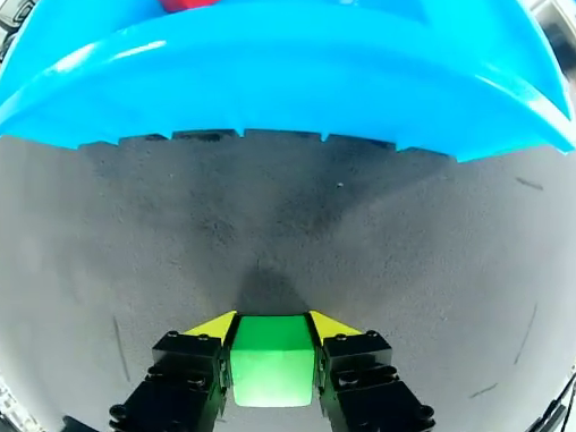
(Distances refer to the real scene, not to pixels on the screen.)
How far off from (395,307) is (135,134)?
14.7cm

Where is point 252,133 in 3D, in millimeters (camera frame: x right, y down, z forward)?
(-15, -36, 99)

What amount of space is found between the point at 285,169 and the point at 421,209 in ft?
0.21

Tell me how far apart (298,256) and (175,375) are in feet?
0.22

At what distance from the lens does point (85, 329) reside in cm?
10.2

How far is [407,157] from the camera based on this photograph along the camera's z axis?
0.322ft

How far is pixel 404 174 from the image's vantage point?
0.10m

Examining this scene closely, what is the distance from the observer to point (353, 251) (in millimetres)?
100

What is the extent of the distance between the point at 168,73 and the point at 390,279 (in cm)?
11.2

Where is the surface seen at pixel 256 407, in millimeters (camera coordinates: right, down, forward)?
(-17, 107, 102)

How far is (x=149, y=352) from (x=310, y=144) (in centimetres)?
13.7

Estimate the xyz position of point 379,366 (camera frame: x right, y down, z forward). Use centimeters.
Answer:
(3.1, 5.0, 6.4)

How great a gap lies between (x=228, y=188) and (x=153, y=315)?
7.6cm

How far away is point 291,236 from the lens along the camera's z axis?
100 millimetres

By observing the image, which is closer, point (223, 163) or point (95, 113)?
point (95, 113)

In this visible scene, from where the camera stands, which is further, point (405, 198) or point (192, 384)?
point (405, 198)

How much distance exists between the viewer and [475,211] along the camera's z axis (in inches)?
3.87

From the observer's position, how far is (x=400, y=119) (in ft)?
0.23

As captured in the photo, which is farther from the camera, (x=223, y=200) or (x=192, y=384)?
(x=223, y=200)

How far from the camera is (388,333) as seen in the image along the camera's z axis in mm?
100

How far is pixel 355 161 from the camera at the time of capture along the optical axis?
9.9cm
